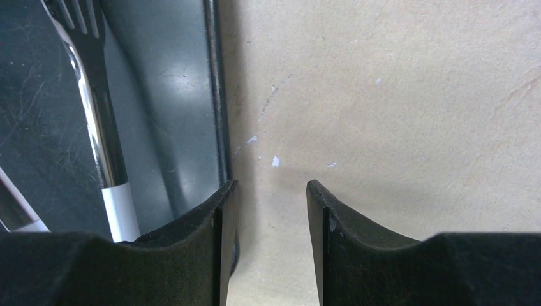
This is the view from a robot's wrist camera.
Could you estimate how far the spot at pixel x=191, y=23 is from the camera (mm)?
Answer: ~173 millimeters
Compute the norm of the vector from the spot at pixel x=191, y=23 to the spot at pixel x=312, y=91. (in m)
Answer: ~0.088 meters
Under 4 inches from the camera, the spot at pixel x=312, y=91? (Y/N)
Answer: N
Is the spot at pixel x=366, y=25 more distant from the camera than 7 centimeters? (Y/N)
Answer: Y
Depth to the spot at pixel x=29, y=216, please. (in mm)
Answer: ~194 millimeters
